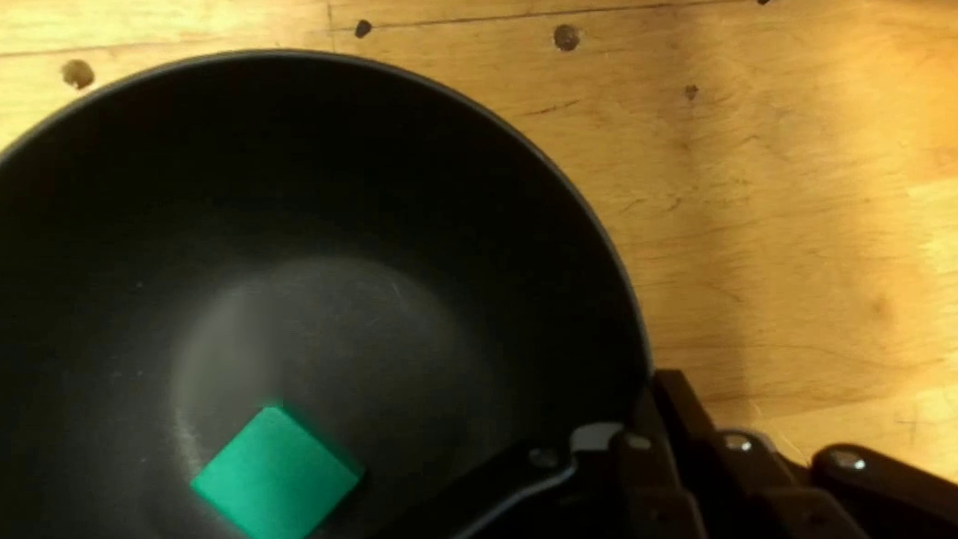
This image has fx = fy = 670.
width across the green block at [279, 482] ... 3.7 centimetres
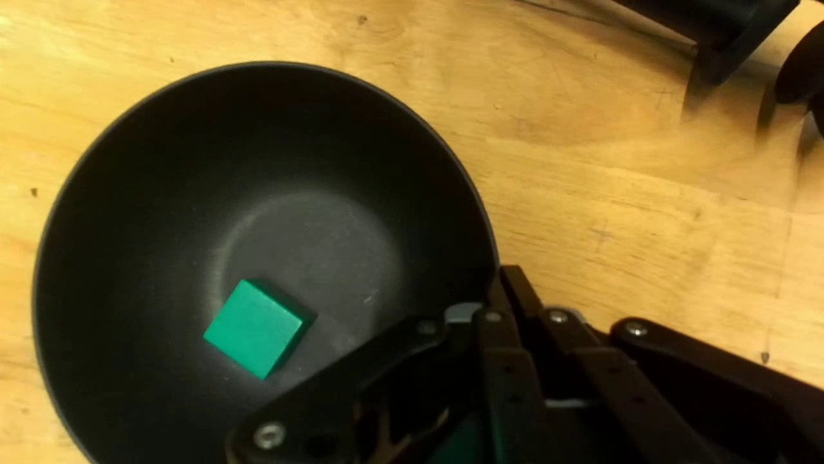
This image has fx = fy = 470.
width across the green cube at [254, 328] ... 3.6 centimetres
